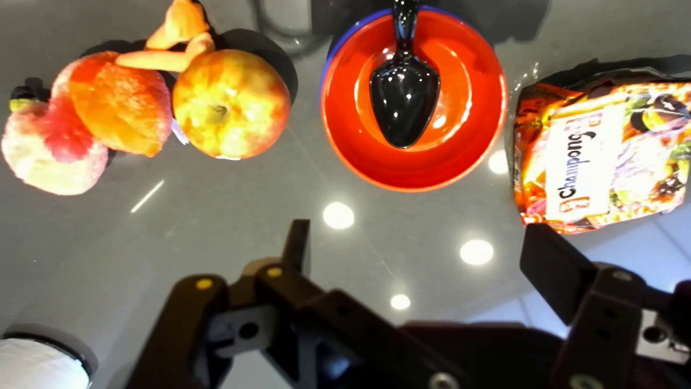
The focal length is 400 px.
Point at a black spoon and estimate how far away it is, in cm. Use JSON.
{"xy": [405, 102], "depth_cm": 31.6}
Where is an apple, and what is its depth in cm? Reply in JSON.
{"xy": [232, 105], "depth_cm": 29.0}
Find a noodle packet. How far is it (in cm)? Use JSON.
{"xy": [616, 156], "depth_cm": 33.1}
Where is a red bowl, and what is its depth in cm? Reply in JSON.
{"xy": [415, 170], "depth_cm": 34.4}
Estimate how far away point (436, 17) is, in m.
0.28
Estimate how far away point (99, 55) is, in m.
0.32
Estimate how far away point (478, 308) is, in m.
0.52
